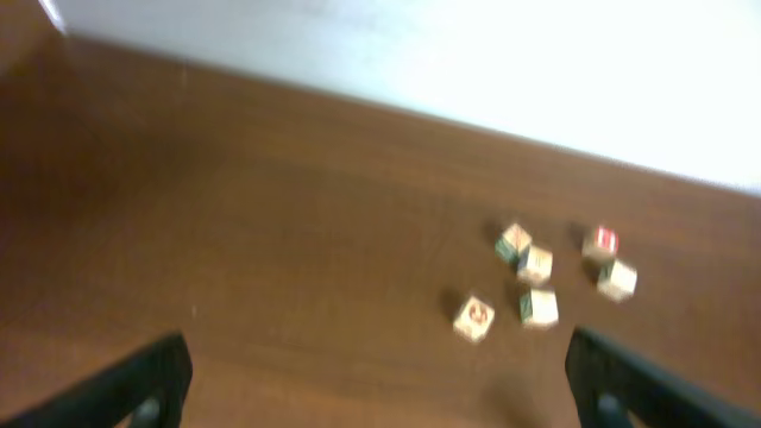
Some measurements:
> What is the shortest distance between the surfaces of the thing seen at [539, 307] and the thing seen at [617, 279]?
~8.1 centimetres
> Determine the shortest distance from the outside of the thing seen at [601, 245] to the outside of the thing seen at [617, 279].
~1.0 centimetres
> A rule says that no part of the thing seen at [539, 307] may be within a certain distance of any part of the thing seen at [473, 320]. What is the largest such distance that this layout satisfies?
~4.9 centimetres
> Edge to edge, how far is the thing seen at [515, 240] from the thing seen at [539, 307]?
~4.2 centimetres
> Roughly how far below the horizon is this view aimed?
~56°
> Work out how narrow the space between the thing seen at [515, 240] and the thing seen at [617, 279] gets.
~10.5 centimetres
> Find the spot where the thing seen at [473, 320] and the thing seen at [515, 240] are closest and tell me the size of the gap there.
~8.8 centimetres
